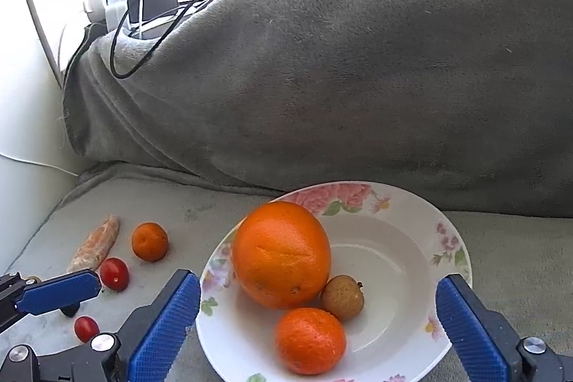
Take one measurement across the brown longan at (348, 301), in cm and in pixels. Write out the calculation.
True size ≈ 2.7 cm
Edge pixels: (325, 286), (362, 310)
Apparent size = √((362 − 325)² + (310 − 286)²) = 44 px
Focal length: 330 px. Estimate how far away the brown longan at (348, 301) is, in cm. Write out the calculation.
Depth = focal length × true size ÷ apparent size = 330 × 2.7 ÷ 44 = 20.3 cm
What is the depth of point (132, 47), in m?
0.242
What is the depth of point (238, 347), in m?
0.181
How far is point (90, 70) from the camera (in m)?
0.337
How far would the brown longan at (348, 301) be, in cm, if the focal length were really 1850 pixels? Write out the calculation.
Depth = focal length × true size ÷ apparent size = 1850 × 2.7 ÷ 44 = 113.5 cm
